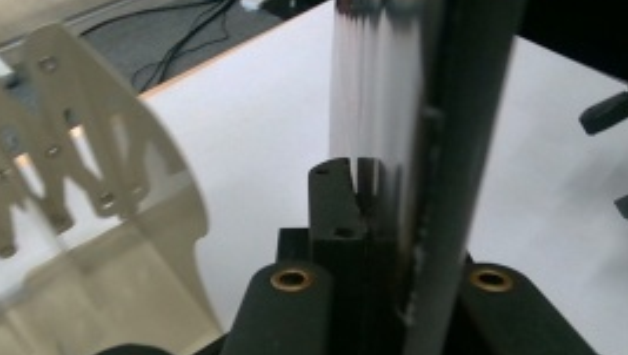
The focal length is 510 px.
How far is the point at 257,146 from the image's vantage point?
46.5 centimetres

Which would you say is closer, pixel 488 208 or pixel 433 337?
pixel 433 337

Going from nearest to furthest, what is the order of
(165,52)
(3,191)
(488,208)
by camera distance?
(3,191)
(488,208)
(165,52)

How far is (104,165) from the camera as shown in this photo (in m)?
0.347

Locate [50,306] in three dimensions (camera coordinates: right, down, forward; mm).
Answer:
(-181, 89, 349)

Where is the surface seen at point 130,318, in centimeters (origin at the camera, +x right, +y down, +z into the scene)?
(-12.5, 9.6, 34.5)

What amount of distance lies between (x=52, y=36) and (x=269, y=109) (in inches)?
9.37

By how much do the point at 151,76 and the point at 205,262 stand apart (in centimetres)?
138.0

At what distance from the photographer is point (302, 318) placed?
6.8 centimetres

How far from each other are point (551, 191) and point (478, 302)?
0.407m

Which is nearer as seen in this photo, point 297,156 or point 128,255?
point 128,255

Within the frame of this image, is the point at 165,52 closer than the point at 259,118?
No

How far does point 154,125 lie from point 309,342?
0.637 ft

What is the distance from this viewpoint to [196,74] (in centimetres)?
53.6

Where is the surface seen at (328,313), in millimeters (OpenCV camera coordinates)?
(2, 19, 70)

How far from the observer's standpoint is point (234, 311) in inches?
13.84

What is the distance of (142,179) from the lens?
309mm

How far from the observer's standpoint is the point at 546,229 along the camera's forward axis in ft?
1.336

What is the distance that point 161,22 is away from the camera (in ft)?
6.060

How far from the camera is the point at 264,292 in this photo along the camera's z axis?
0.075 m

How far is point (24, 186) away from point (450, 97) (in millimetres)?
339

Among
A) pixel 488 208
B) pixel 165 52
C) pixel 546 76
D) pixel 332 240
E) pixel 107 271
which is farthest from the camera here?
pixel 165 52

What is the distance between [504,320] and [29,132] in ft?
1.037
